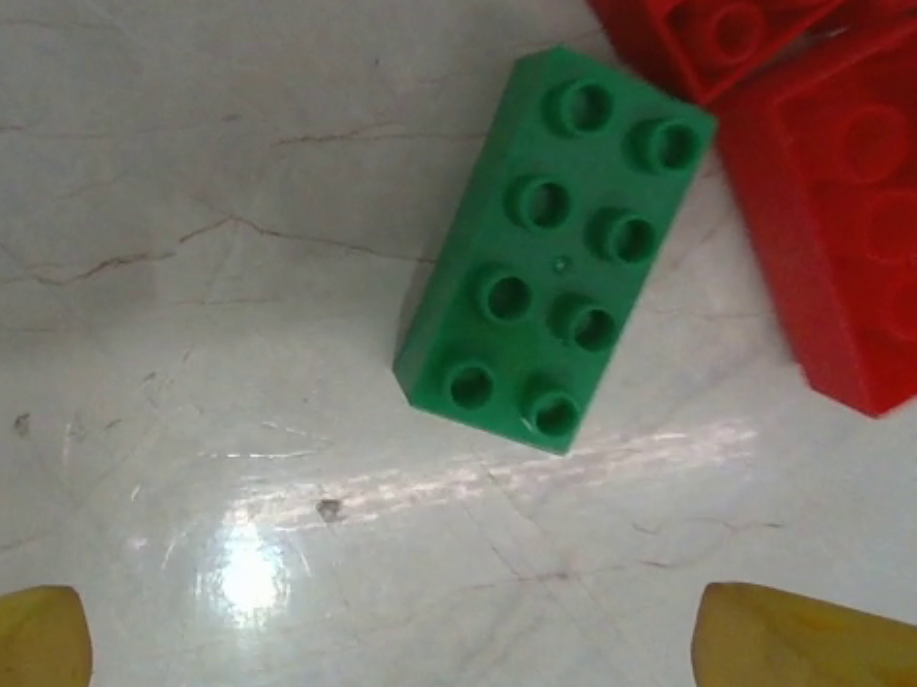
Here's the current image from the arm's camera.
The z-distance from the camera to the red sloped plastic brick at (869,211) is 129 millimetres.
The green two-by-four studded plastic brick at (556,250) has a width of 34 millimetres.
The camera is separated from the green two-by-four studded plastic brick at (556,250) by 127 millimetres.
